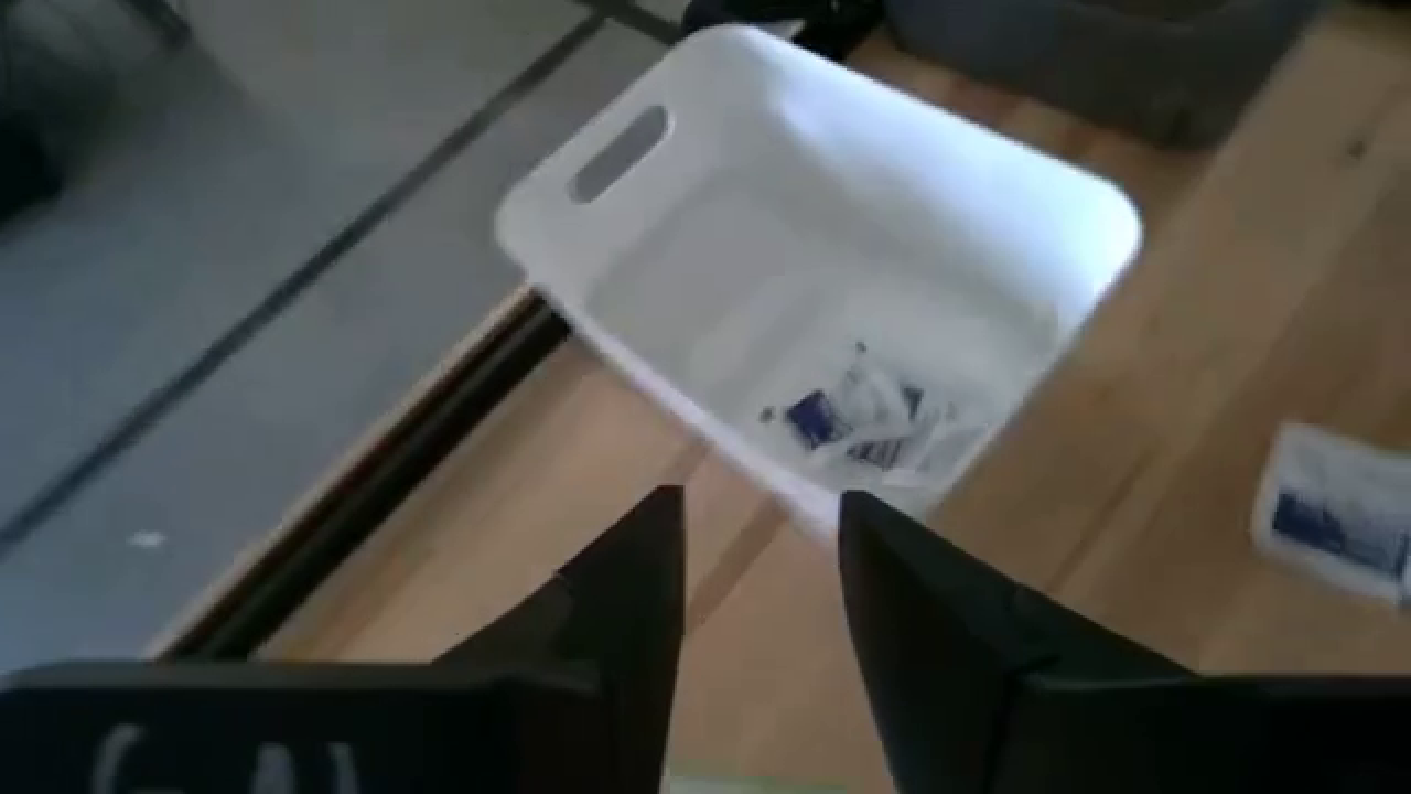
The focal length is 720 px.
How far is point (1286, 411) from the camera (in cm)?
25.4
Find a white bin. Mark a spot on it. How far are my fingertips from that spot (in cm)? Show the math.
Where the fingertips would meet: pixel (776, 528), depth ≈ 11.0 cm
White bin: pixel (777, 217), depth ≈ 33.5 cm
Forward = object depth - fingertip depth = 33.5 - 11.0 = 22.5 cm
Right of the fingertips ≈ 2.1 cm
Down from the fingertips ≈ -10.6 cm
Distance = √(forward² + right² + down²) = √(22.5² + 2.1² + (-10.6)²) = 25.0 cm
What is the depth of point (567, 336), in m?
0.335
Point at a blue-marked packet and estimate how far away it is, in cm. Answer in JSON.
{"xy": [1334, 488], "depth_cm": 23.9}
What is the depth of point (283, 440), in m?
1.403
